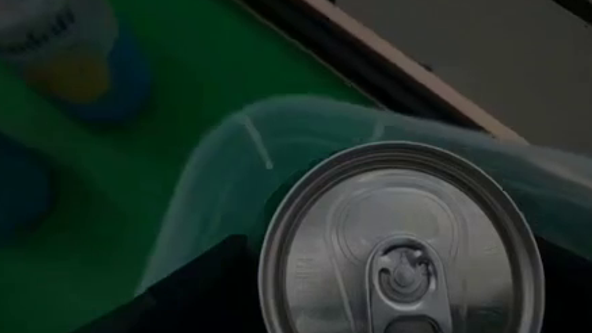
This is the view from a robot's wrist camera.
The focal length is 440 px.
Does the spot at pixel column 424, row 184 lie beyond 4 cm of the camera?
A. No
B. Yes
B. Yes

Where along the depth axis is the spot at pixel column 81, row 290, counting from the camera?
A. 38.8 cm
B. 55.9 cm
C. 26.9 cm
C. 26.9 cm

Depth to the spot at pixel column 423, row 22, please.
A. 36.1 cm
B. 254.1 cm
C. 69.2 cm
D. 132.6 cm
D. 132.6 cm

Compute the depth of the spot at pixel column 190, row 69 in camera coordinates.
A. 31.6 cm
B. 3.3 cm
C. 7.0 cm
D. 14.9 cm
A. 31.6 cm

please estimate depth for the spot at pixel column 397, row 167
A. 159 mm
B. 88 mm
B. 88 mm

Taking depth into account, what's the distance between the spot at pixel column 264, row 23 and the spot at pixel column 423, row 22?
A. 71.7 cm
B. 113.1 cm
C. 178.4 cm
B. 113.1 cm

